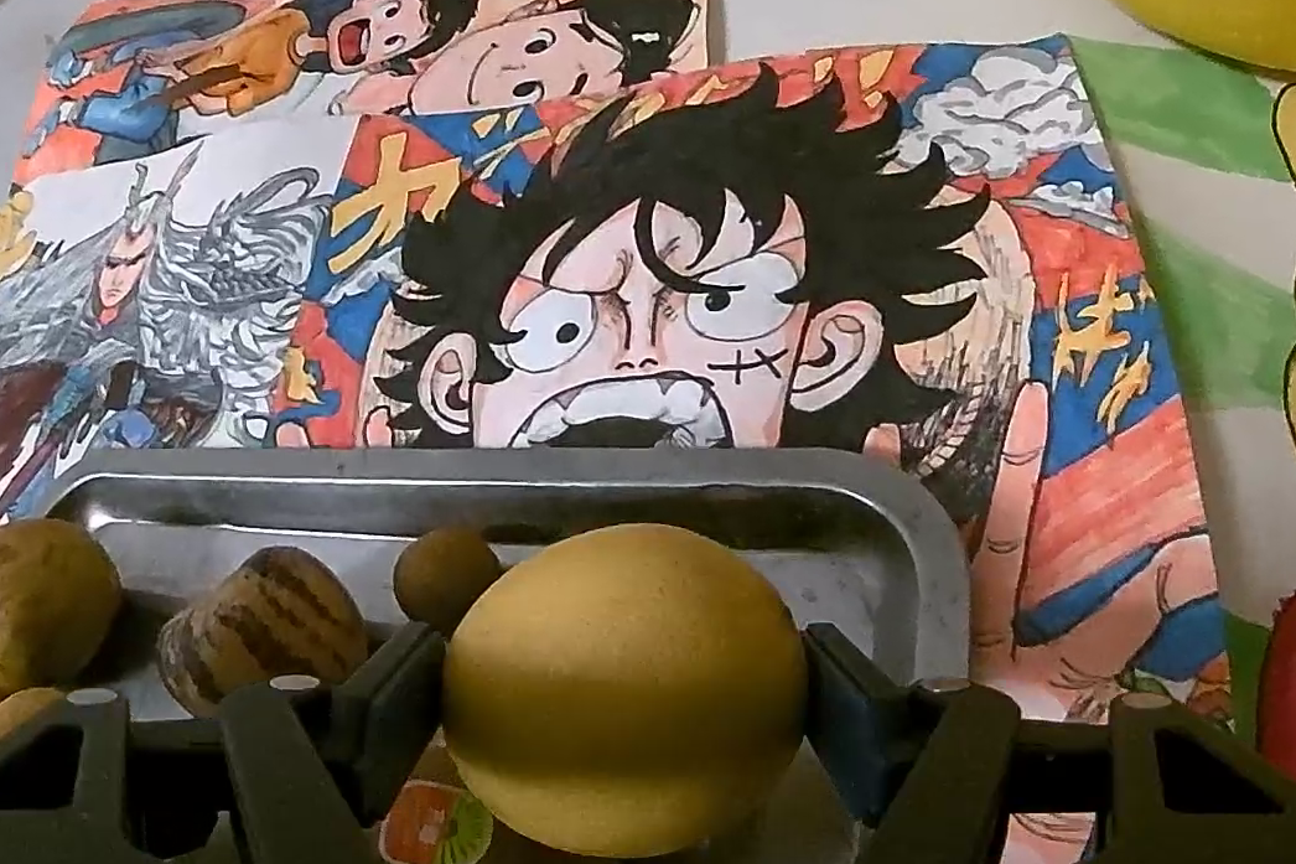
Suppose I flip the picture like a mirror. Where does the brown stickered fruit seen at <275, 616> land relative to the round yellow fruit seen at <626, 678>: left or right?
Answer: right
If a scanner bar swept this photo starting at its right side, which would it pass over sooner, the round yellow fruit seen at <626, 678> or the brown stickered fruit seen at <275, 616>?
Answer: the round yellow fruit
